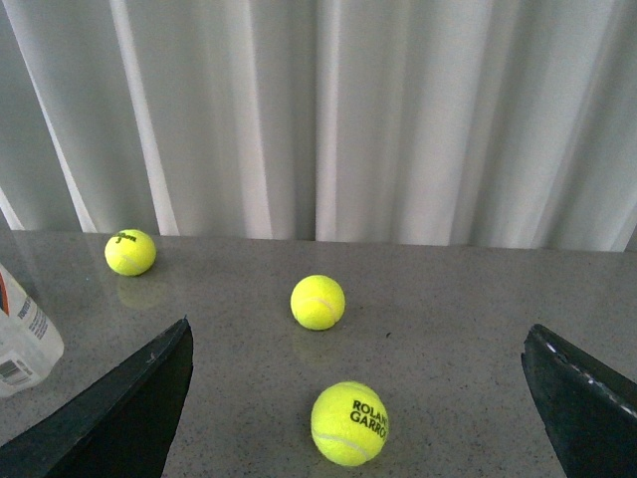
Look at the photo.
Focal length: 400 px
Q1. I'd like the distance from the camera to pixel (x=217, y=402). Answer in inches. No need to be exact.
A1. That's 16 inches.

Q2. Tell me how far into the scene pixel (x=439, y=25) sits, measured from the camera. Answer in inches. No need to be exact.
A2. That's 21 inches.

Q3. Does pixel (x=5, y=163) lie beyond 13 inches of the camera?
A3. yes

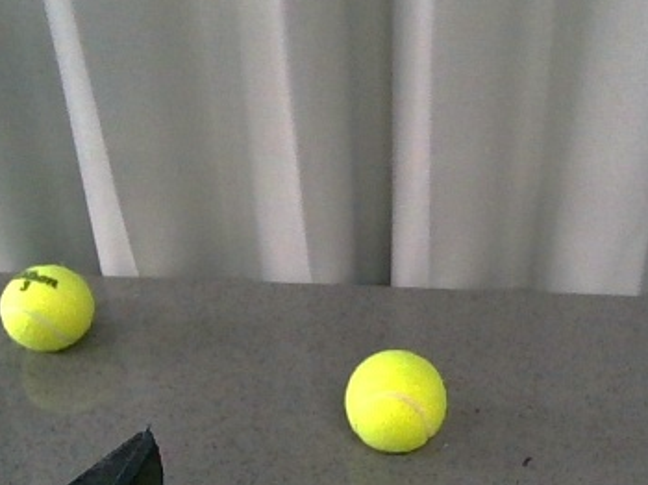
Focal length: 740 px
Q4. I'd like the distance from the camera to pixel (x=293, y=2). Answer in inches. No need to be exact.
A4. That's 23 inches.

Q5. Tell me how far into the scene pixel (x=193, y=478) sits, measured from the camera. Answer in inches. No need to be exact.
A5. That's 19 inches.

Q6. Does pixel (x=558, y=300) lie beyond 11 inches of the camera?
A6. yes

